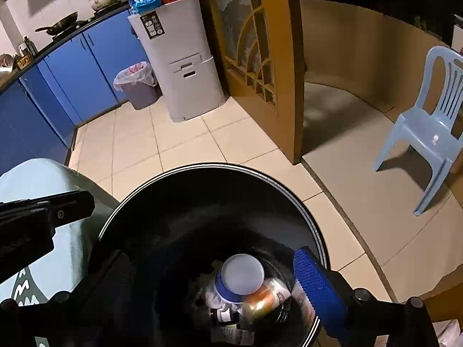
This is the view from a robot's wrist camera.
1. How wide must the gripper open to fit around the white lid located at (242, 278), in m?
I'd estimate 0.065m.
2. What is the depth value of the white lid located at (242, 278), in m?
It's about 0.323m away.
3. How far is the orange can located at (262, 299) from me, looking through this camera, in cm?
Close to 30.7cm.
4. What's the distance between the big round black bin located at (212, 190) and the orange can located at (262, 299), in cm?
approx 20.0cm
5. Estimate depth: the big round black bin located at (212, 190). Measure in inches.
I'd estimate 9.3in.
